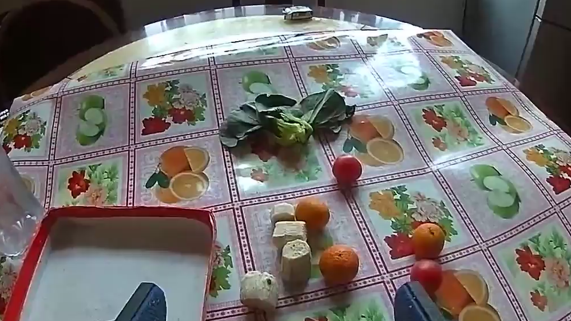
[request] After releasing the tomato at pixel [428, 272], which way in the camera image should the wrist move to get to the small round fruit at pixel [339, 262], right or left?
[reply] left
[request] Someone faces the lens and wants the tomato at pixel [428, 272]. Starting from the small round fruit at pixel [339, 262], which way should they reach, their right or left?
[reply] left
